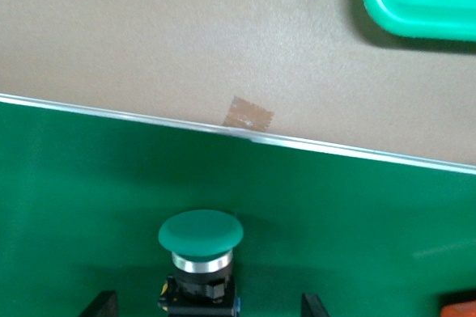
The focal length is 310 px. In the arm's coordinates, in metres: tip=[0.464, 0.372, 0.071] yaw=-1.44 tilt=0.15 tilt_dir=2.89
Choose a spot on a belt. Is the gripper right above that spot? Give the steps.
Belt: at (53, 234)
Spot straight below the gripper: (212, 301)
Gap right in the picture ≈ -0.084 m
Gap up in the picture ≈ 0.033 m
Picture right, in the arm's axes = (cos(yaw), sin(yaw)) = (cos(-1.44), sin(-1.44)) = (0.130, -0.991)
Picture up, in the arm's axes = (-sin(yaw), cos(yaw)) = (0.991, 0.130)
Move = gap right × picture right + gap up × picture up = -0.084 × (0.130, -0.991) + 0.033 × (0.991, 0.130) = (0.022, 0.088) m
New position = tip + move = (0.464, 0.372) + (0.022, 0.088) = (0.486, 0.460) m
Length of the move = √(0.022² + 0.088²) = 0.091 m
Lined up (within 0.02 m)? 0.091 ≥ 0.02, so no
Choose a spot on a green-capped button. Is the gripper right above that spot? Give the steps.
Green-capped button: at (201, 275)
Spot straight below the gripper: (212, 301)
Gap right in the picture ≈ -0.002 m
Gap up in the picture ≈ 0.024 m
Picture right, in the arm's axes = (cos(yaw), sin(yaw)) = (cos(-1.44), sin(-1.44)) = (0.130, -0.991)
Picture up, in the arm's axes = (-sin(yaw), cos(yaw)) = (0.991, 0.130)
Move = gap right × picture right + gap up × picture up = -0.002 × (0.130, -0.991) + 0.024 × (0.991, 0.130) = (0.024, 0.005) m
New position = tip + move = (0.464, 0.372) + (0.024, 0.005) = (0.488, 0.377) m
Length of the move = √(0.024² + 0.005²) = 0.025 m
Lined up (within 0.02 m)? 0.025 ≥ 0.02, so no
